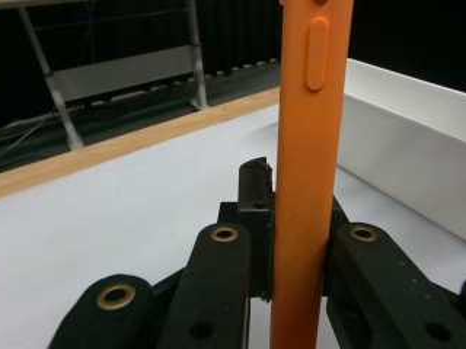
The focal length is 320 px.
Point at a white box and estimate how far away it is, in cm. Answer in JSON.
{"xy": [449, 149], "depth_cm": 25.8}
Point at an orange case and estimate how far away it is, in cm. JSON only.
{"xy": [318, 19], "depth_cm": 6.2}
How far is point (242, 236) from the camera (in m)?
0.073
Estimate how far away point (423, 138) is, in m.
0.274
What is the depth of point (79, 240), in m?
0.299
